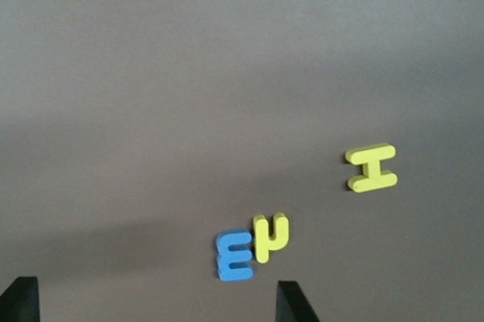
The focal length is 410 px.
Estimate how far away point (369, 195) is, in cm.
28.9
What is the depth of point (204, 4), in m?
0.252
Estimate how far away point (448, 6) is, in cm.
26.2
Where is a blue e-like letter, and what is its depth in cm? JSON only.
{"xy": [235, 254], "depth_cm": 28.4}
